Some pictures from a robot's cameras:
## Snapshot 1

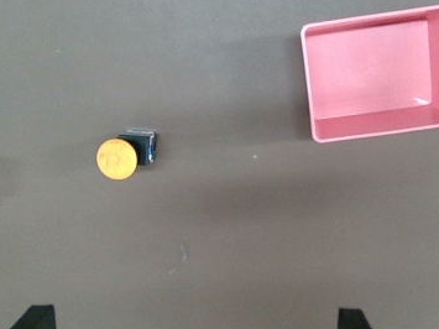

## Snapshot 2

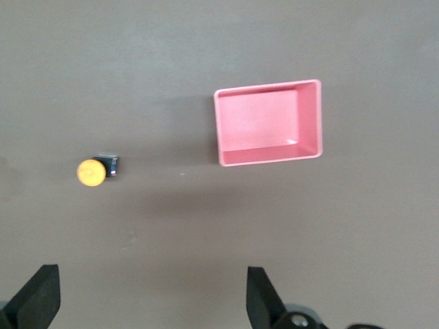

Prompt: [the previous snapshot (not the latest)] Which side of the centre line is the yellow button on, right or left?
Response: left

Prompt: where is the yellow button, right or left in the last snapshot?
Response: left

